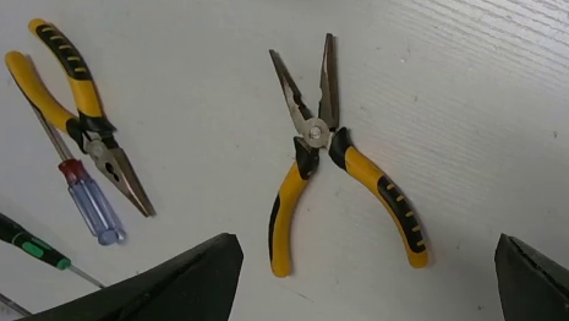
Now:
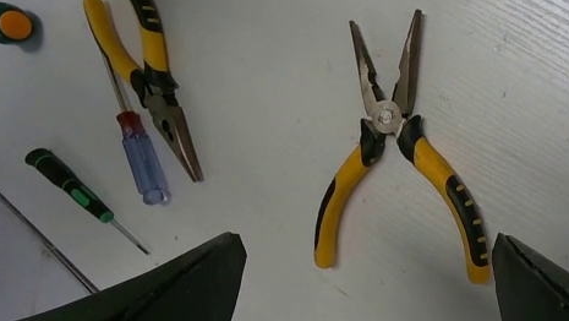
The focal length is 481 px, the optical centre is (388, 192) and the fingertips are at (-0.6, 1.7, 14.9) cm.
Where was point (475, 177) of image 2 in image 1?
[402, 174]
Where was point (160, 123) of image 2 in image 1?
[104, 166]
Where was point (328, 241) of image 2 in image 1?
[282, 252]
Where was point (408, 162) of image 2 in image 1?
[341, 170]
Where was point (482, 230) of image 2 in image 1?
[416, 221]
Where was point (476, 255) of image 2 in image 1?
[413, 243]
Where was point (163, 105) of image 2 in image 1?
[104, 149]
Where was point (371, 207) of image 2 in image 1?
[316, 215]
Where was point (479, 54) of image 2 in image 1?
[388, 66]
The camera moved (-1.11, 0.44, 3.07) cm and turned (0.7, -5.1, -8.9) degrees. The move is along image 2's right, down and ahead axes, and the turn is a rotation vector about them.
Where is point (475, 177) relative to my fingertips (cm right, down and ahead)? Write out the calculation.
Same point in image 1: (402, 174)
Lens distortion: small
Without the rotation = (402, 174) rotated by (-0.7, 5.1, 8.9) degrees = (447, 185)
Disparity in x = 447 − 475 = -28 px
Pixels from centre = 447 − 388 = 59 px
Depth = (focal length × move right − pixels from centre × move ahead) ÷ disparity = (481 × (-1.11) − 59 × 3.07) ÷ (-28) = (-533.91 − 181.13) ÷ (-28) = -715.04 ÷ (-28) = 25.5 cm
Right of the camera = (x − centre x) × depth ÷ focal length = (475 − 388) × 25.5 ÷ 481 = 4.6 cm
Down from the camera = (y − centre y) × depth ÷ focal length = (177 − 192) × 25.5 ÷ 481 = -0.8 cm
From the fingertips = (right, down, depth) − fingertips = (4.6, -0.8, 25.5) − (-0.6, 1.7, 14.9) = (5.2, -2.5, 10.6) cm
Would the fingertips close on that exact spot? no
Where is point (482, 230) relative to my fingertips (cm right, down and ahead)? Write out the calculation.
Same point in image 1: (416, 221)
Lens distortion: small
Without the rotation = (416, 221) rotated by (-0.7, 5.1, 8.9) degrees = (454, 235)
Disparity in x = 454 − 482 = -28 px
Pixels from centre = 454 − 388 = 66 px
Depth = (focal length × move right − pixels from centre × move ahead) ÷ disparity = (481 × (-1.11) − 66 × 3.07) ÷ (-28) = (-533.91 − 202.62) ÷ (-28) = -736.53 ÷ (-28) = 26.3 cm
Right of the camera = (x − centre x) × depth ÷ focal length = (482 − 388) × 26.3 ÷ 481 = 5.1 cm
Down from the camera = (y − centre y) × depth ÷ focal length = (230 − 192) × 26.3 ÷ 481 = 2.1 cm
From the fingertips = (right, down, depth) − fingertips = (5.1, 2.1, 26.3) − (-0.6, 1.7, 14.9) = (5.7, 0.4, 11.4) cm
Would the fingertips close on that exact spot? no
